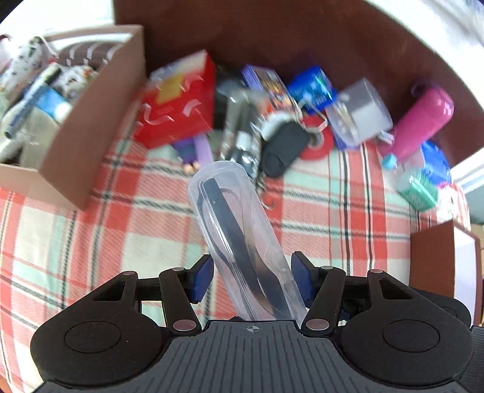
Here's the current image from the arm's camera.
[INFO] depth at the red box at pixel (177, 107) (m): 0.247
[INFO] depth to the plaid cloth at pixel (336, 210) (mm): 340
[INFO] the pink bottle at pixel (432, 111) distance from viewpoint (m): 0.261
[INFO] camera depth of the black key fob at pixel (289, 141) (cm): 30.7
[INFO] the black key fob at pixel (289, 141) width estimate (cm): 4.5
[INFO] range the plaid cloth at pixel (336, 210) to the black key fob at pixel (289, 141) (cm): 13.2
